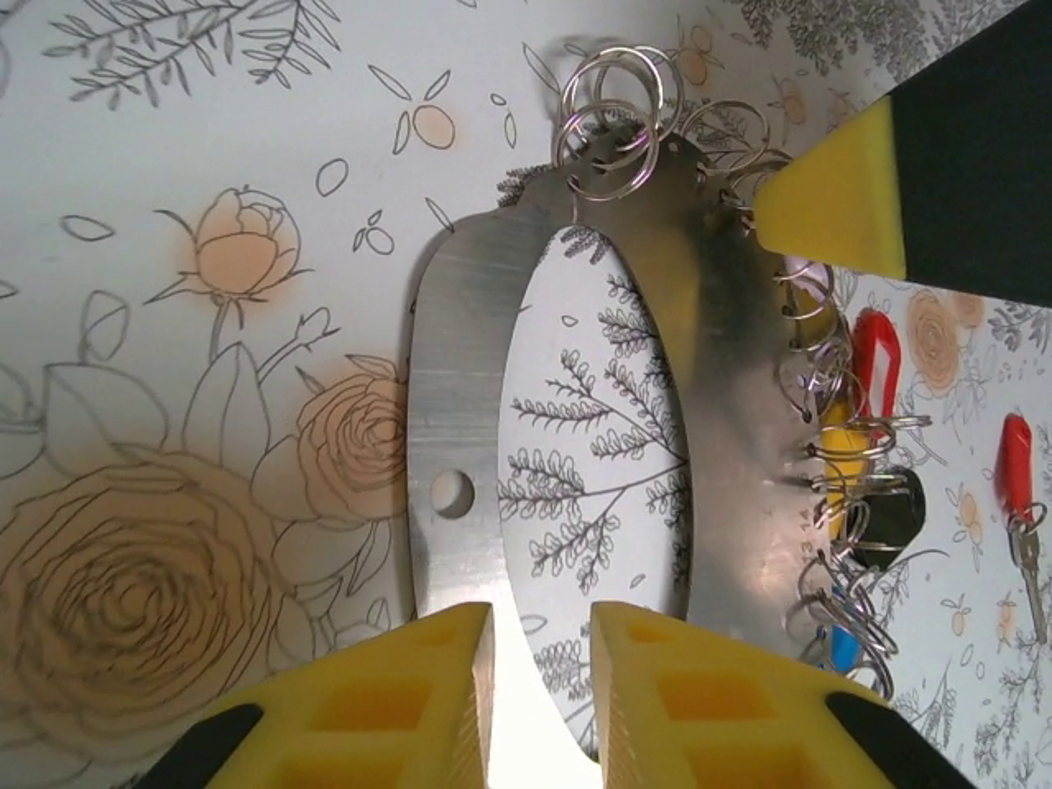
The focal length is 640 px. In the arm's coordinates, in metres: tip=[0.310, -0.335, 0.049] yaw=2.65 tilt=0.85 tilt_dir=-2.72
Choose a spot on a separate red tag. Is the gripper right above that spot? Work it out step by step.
Separate red tag: pixel (878, 352)
Spot straight below the gripper: (448, 607)
Offset right in the picture ≈ 0.151 m
Offset up in the picture ≈ 0.067 m
Picture right, in the arm's axes = (cos(yaw), sin(yaw)) = (cos(2.65), sin(2.65)) = (-0.882, 0.472)
Picture up, in the arm's axes = (-sin(yaw), cos(yaw)) = (-0.472, -0.882)
Move = offset right * picture right + offset up * picture up = 0.151 * (-0.882, 0.472) + 0.067 * (-0.472, -0.882) = (-0.165, 0.012) m
Target = tip + move = (0.310, -0.335) + (-0.165, 0.012) = (0.145, -0.323) m
Length of the move = sqrt((-0.165)^2 + 0.012^2) = 0.165 m
Lined up (within 0.02 m)? 0.165 >= 0.02, so no
